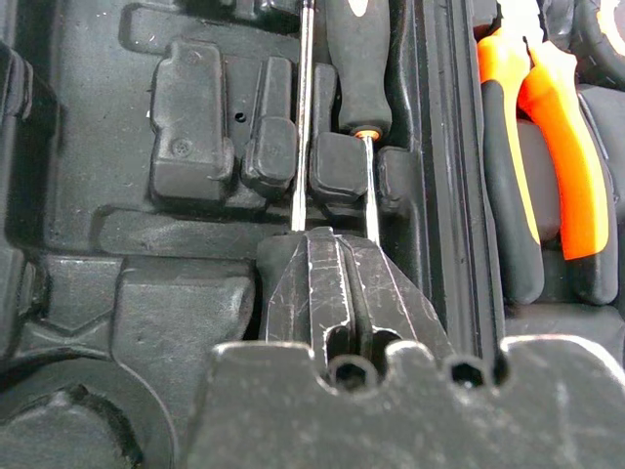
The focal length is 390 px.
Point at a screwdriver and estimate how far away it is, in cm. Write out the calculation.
Pixel: (358, 23)
Edges: (339, 122), (391, 121)
Size in the image = √((391 - 339)² + (122 - 121)²) = 52 px
Actual size ≈ 1.8 cm
Depth = focal length × actual size / size in the image = 390 × 1.8 / 52 = 13.5 cm
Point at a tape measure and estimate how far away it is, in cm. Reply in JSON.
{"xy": [598, 43], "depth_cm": 16.1}
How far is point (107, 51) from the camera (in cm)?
13.1
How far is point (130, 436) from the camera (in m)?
0.101
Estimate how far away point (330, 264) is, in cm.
7.6
